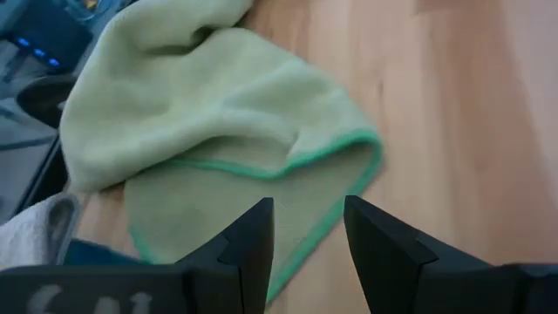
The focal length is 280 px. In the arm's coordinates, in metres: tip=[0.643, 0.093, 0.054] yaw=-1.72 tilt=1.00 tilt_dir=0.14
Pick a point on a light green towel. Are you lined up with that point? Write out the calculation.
Light green towel: pixel (206, 119)
Going straight down, the gripper lands at: (336, 239)
Offset right in the image: about -0.062 m
Offset up in the image: about 0.070 m
Image right, in the arm's axes = (cos(yaw), sin(yaw)) = (cos(-1.72), sin(-1.72)) = (-0.149, -0.989)
Image up, in the arm's axes = (-sin(yaw), cos(yaw)) = (0.989, -0.149)
Move = offset right * image right + offset up * image up = -0.062 * (-0.149, -0.989) + 0.070 * (0.989, -0.149) = (0.078, 0.051) m
New position = tip + move = (0.643, 0.093) + (0.078, 0.051) = (0.721, 0.144) m
Distance to move = sqrt(0.078^2 + 0.051^2) = 0.093 m
Lined up (within 0.02 m)? 0.093 >= 0.02, so no
